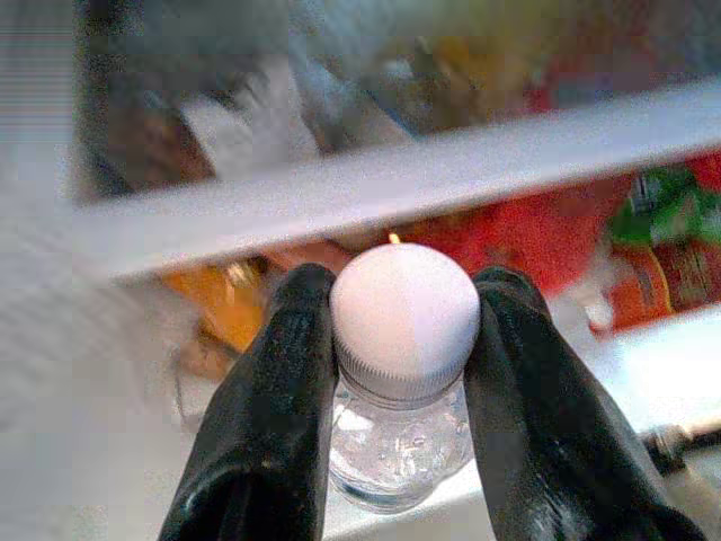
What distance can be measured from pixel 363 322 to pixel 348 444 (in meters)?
0.047

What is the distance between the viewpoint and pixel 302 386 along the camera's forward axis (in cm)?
6.4

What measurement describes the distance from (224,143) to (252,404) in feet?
0.767

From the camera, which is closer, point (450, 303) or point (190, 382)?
point (450, 303)

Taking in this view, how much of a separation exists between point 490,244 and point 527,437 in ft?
1.056

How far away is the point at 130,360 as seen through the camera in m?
0.271

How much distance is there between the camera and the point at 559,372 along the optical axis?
2.63 inches

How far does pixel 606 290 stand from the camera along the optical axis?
0.406 m

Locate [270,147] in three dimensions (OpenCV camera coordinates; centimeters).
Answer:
(-5.7, -7.5, 28.1)

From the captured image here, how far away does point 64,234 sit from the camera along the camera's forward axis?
0.593 feet

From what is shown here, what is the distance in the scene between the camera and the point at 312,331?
7.5 centimetres

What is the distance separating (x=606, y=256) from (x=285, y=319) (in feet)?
1.288

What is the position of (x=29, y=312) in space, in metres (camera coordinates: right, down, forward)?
(-0.129, 0.017, 0.175)

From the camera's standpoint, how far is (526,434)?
0.061 meters

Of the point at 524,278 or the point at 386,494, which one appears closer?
the point at 524,278

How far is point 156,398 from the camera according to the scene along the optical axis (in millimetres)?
318

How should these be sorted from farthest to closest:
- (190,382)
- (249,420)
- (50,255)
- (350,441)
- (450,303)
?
(190,382)
(50,255)
(350,441)
(450,303)
(249,420)

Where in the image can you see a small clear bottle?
[403,435]
